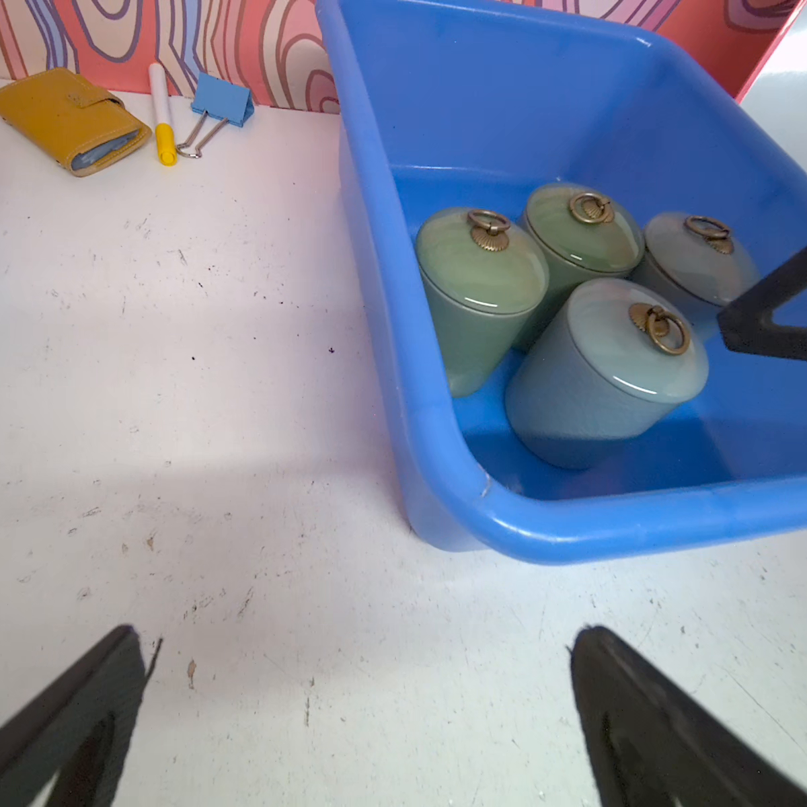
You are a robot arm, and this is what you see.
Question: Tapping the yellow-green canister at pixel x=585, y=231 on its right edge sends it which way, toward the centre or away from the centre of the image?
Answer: toward the centre

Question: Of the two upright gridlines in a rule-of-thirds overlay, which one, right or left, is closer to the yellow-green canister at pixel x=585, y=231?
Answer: right

